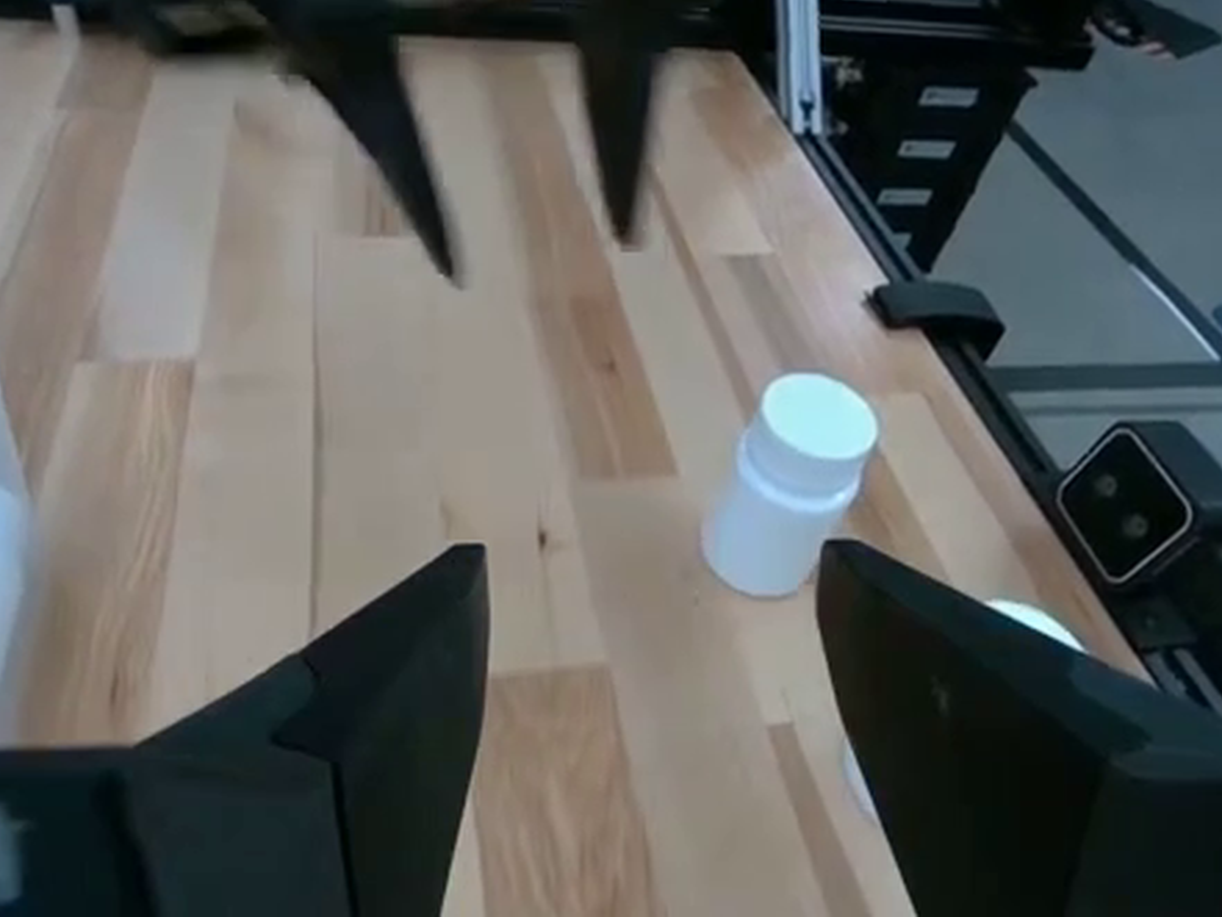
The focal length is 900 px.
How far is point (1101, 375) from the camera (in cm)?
183.2
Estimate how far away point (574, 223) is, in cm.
44.6
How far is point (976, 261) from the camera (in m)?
2.07
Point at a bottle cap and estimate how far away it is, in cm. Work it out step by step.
Pixel: (813, 430)
Edges: (756, 410), (865, 458)
Size in the image = √((865 - 756)² + (458 - 410)²) = 119 px
Real size ≈ 3.4 cm
Depth = focal length × real size / size in the image = 900 × 3.4 / 119 = 25.7 cm
